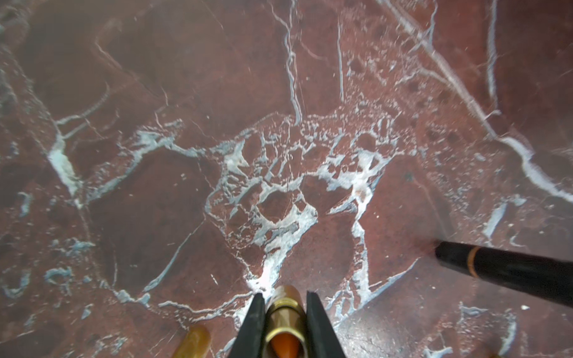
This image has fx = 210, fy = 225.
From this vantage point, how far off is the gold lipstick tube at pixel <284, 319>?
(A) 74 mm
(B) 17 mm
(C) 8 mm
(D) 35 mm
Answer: A
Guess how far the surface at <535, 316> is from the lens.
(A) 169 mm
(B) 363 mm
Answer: A
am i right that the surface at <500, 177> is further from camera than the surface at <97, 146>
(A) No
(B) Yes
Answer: B
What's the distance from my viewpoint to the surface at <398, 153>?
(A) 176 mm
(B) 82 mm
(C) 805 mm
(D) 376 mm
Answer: A
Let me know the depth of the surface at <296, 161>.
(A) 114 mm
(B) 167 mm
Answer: B
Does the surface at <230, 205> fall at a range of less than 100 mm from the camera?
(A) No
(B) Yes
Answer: A
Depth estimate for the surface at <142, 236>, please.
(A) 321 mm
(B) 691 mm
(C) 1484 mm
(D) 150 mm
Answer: D
